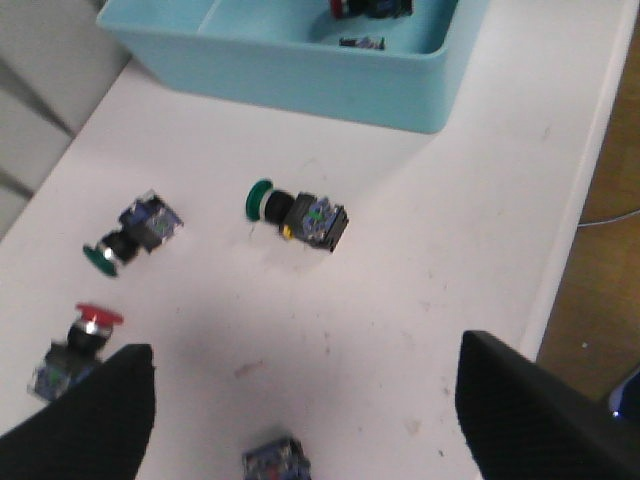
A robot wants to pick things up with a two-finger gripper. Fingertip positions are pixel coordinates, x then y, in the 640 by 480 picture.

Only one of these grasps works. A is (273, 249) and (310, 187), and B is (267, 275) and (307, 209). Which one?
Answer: A

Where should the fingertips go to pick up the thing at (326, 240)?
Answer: [[283, 252], [313, 191]]

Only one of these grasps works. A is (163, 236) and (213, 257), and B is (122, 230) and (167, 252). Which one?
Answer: B

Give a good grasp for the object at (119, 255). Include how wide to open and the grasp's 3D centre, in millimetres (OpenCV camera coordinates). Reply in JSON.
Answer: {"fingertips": [[107, 282], [175, 198]], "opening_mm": 89, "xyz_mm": [-153, 19, 421]}

